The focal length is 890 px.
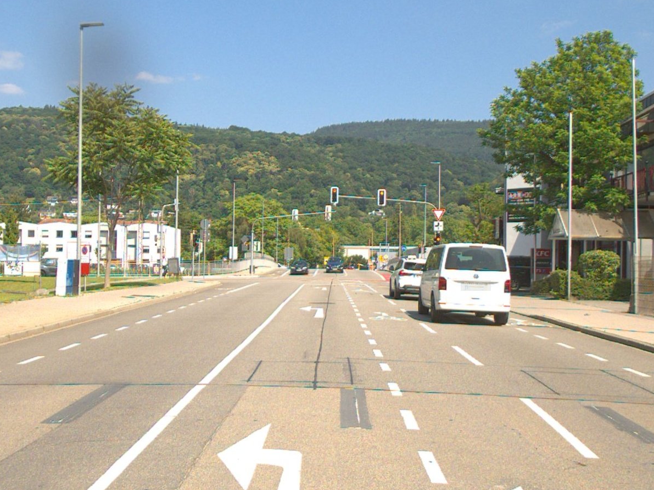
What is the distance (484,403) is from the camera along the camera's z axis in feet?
32.1

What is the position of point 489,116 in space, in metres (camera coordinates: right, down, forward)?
(7.03, -5.30, 39.11)

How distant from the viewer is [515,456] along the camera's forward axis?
719 cm

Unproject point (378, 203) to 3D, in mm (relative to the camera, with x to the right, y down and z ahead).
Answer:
(3363, -2604, 59361)

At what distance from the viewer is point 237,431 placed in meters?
7.72

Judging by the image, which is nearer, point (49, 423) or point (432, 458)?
point (432, 458)

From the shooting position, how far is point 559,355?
15.4 metres

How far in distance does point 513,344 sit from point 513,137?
2401 cm

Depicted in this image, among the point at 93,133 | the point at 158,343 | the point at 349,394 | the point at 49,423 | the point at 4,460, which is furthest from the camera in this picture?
the point at 93,133

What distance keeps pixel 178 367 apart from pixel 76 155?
1057 inches

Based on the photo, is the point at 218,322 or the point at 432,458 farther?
the point at 218,322

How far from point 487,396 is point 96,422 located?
178 inches

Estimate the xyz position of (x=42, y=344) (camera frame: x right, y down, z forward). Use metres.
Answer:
(-5.15, 1.72, 15.74)

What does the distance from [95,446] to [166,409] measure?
66.0 inches

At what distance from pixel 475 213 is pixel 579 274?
984 inches

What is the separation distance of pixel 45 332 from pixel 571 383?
11232 millimetres

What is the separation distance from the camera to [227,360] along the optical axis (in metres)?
13.0

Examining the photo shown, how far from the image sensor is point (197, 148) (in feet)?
130

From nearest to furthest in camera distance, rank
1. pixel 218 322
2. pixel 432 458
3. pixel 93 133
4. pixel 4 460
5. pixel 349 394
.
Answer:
pixel 4 460
pixel 432 458
pixel 349 394
pixel 218 322
pixel 93 133

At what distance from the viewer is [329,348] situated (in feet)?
49.0

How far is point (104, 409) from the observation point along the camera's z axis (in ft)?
29.1

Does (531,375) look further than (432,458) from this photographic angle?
Yes

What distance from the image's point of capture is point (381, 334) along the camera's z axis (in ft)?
58.8
